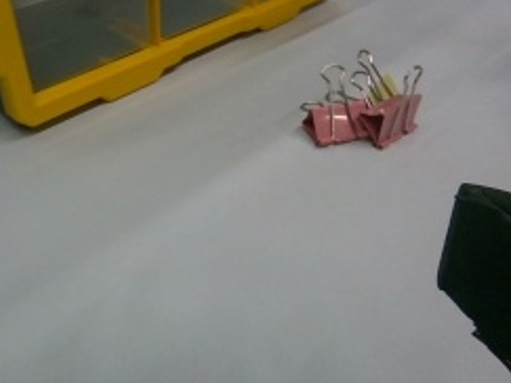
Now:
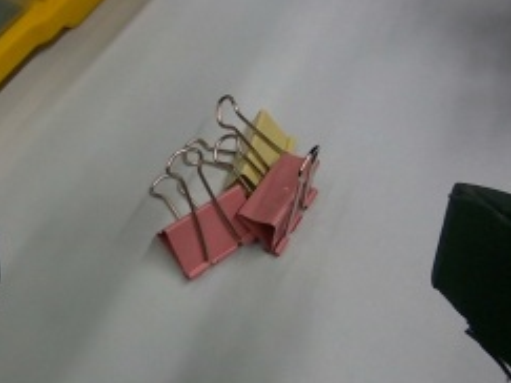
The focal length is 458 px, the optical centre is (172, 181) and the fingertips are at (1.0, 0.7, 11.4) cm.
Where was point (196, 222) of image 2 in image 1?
[331, 113]
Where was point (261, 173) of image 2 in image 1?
[380, 100]
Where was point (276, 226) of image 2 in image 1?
[386, 117]
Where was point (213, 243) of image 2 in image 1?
[339, 130]
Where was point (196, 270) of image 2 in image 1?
[325, 140]
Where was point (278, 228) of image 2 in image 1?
[387, 120]
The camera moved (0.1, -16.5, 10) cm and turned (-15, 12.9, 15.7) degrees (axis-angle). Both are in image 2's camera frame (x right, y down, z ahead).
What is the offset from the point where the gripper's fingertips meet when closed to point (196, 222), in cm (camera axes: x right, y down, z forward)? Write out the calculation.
Match in image 1: (331, 113)
Lens distortion: small
Without the rotation = (331, 113) rotated by (15, -12.9, -15.7) degrees = (190, -39)
Disparity in y = -39 - 222 = -261 px
Pixels from centre = -39 - 181 = -220 px
Depth = (focal length × move down - pixels from centre × move ahead) / disparity = (458 × (-16.5) - (-220) × 10) / (-261) = (-7557 - (-2200)) / (-261) = -5357 / (-261) = 20.5 cm
Right of the camera = (x - centre x) × depth / focal length = (196 - 172) × 20.5 / 458 = 1.1 cm
Down from the camera = (y - centre y) × depth / focal length = (222 - 181) × 20.5 / 458 = 1.8 cm
Offset = (right, down, depth) - fingertips = (1.1, 1.8, 20.5) - (1.0, 0.7, 11.4) = (0.1, 1.1, 9.1) cm
Would closing now pinch that exact spot? no
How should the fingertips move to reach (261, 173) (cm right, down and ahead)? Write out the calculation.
Match in image 1: (380, 100)
Lens distortion: small
Without the rotation = (380, 100) rotated by (15, -12.9, -15.7) degrees = (234, -64)
Disparity in y = -64 - 173 = -237 px
Pixels from centre = -64 - 181 = -245 px
Depth = (focal length × move down - pixels from centre × move ahead) / disparity = (458 × (-16.5) - (-245) × 10) / (-237) = (-7557 - (-2450)) / (-237) = -5107 / (-237) = 21.5 cm
Right of the camera = (x - centre x) × depth / focal length = (261 - 172) × 21.5 / 458 = 4.2 cm
Down from the camera = (y - centre y) × depth / focal length = (173 - 181) × 21.5 / 458 = -0.4 cm
Offset = (right, down, depth) - fingertips = (4.2, -0.4, 21.5) - (1.0, 0.7, 11.4) = (3.2, -1.1, 10.1) cm
Would closing now pinch that exact spot? no
